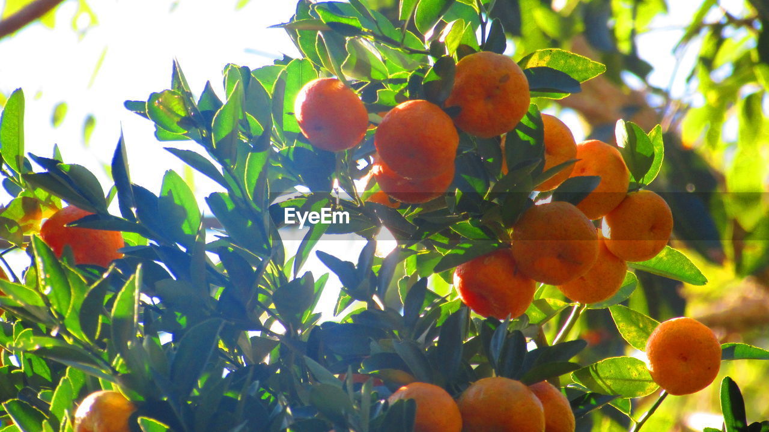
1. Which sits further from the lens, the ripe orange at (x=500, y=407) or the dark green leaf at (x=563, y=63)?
dark green leaf
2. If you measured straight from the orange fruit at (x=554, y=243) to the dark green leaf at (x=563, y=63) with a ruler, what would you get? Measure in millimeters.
146
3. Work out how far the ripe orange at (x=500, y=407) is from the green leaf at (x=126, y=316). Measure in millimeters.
226
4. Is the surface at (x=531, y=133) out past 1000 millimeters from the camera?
no
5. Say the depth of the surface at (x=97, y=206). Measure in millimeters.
697
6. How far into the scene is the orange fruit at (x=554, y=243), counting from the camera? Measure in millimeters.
647
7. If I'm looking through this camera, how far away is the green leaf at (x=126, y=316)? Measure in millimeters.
567
